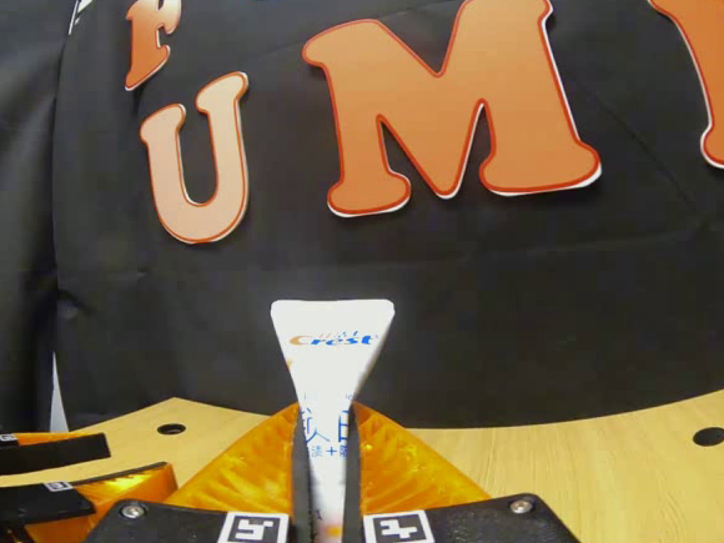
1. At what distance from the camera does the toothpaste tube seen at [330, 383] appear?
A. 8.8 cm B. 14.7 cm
B
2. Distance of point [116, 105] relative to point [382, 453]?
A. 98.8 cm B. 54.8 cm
A
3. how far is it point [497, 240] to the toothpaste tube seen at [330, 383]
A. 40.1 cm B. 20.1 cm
A
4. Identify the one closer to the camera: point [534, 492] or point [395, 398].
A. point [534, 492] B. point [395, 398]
A
